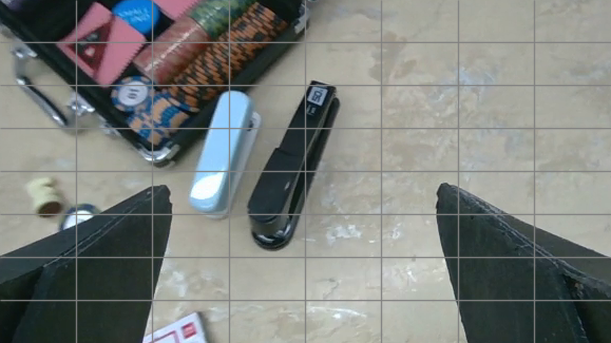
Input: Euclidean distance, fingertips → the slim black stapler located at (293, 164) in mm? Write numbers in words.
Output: Two hundred twelve millimetres.
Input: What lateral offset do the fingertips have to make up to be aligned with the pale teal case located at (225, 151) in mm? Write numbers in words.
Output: Sixty-four millimetres to the left.
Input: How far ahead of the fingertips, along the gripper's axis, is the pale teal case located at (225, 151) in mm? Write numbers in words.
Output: One hundred sixty-nine millimetres.
